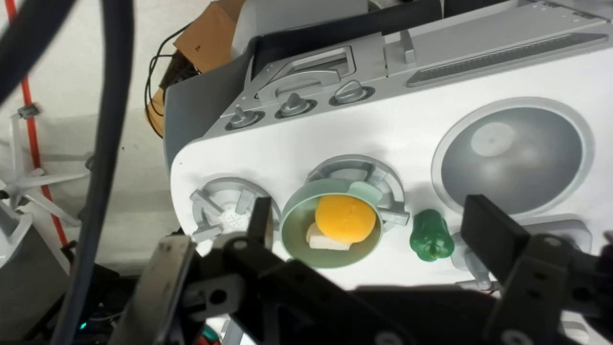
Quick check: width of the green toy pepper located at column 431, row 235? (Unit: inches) 1.9 inches
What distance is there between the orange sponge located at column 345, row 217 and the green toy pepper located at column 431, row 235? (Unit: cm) 11.2 centimetres
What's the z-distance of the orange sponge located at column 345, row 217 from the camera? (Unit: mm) 378 millimetres, roughly.
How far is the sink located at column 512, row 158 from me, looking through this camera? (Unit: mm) The depth is 411 millimetres.
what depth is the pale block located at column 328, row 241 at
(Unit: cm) 41.5 centimetres.
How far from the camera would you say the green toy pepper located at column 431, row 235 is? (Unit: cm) The green toy pepper located at column 431, row 235 sits about 41.0 centimetres away.
